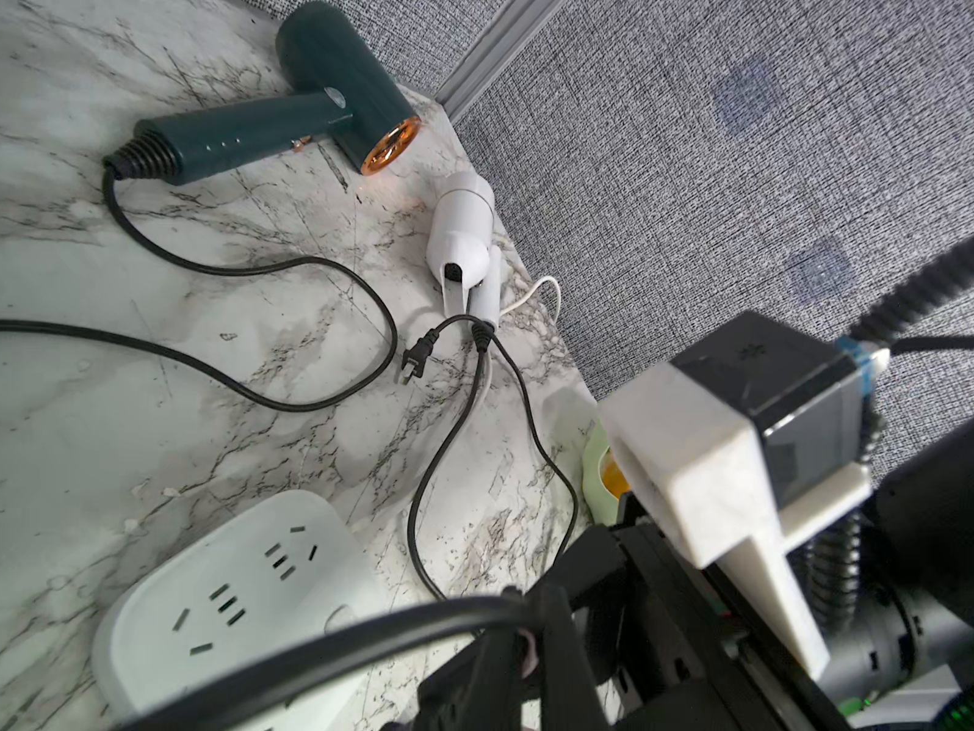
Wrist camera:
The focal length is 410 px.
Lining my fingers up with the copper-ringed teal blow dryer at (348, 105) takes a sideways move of 14 cm left.
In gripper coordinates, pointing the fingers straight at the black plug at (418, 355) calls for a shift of 8 cm left and 5 cm down.
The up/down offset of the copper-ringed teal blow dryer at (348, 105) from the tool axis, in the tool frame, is 12 cm up.
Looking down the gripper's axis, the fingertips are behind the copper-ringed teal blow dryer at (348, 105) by 34 cm.
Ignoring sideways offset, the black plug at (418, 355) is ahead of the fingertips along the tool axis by 23 cm.
